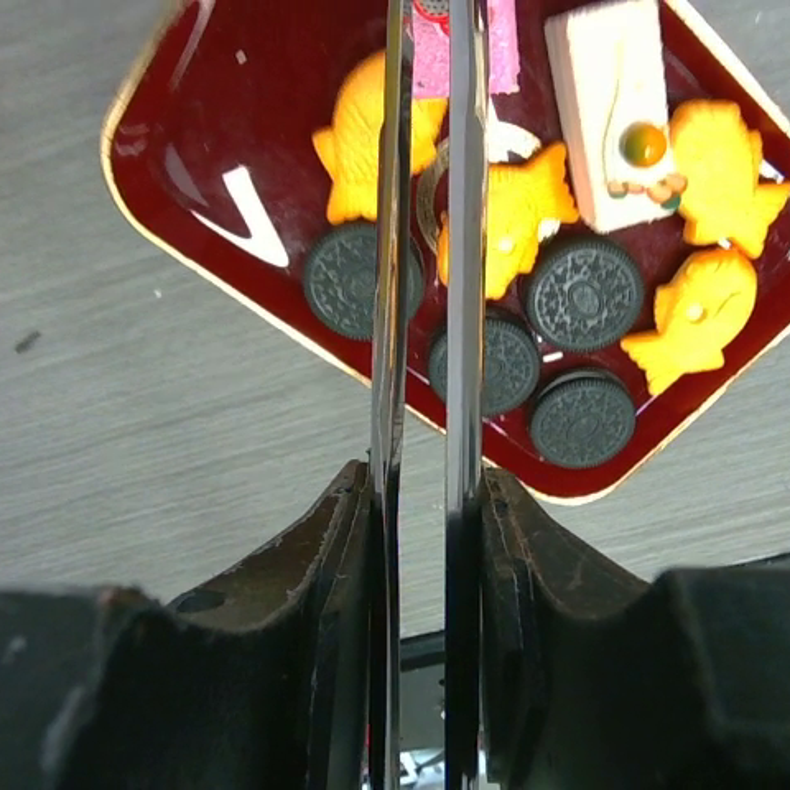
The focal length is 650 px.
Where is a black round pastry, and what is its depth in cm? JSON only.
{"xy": [583, 295], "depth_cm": 24.6}
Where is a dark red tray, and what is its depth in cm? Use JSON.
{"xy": [232, 89], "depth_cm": 22.0}
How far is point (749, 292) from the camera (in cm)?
24.2
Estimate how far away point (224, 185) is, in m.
0.24
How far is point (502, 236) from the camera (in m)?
0.23
